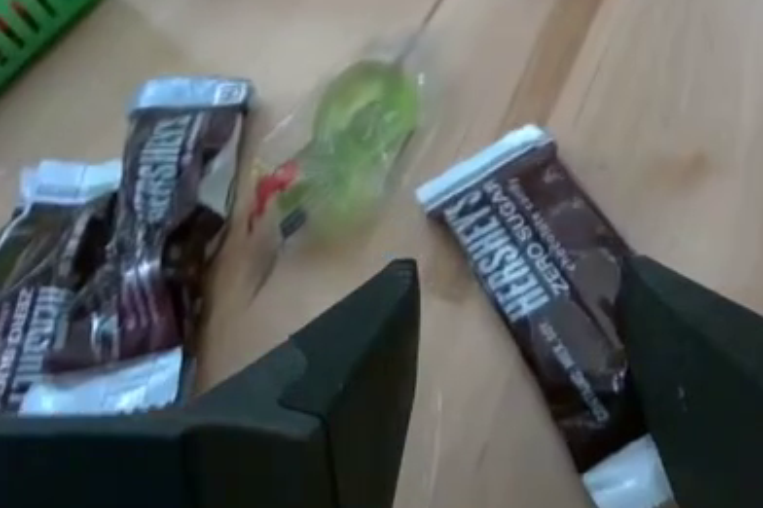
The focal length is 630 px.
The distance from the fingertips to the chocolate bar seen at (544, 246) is 12 mm.
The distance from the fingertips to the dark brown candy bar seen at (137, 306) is 76 mm.
